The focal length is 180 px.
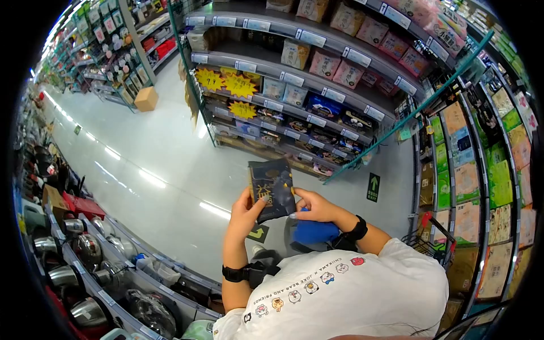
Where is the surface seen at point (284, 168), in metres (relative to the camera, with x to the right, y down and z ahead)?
(0.013, -0.003, 0.380)

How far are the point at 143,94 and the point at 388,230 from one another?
323.8 cm

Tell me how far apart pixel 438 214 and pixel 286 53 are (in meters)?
1.616

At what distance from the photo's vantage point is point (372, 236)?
357 millimetres

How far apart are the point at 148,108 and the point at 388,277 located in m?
2.392

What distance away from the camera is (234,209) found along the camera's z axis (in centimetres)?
35.0

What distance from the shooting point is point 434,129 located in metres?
1.385

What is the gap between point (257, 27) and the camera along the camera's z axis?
0.422 metres

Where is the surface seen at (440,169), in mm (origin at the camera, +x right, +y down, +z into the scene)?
(1633, -5, 1192)

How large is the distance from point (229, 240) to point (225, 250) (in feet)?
0.089

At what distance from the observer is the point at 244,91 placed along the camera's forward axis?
29.93 inches

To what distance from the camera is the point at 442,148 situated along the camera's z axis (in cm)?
126.5

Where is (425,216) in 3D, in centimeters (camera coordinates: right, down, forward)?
(69.1, 21.9, 58.0)

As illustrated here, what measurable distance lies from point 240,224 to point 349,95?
0.602m

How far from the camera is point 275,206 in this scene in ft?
1.207

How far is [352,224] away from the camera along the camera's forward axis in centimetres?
36.6

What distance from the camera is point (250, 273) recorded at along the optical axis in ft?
1.079
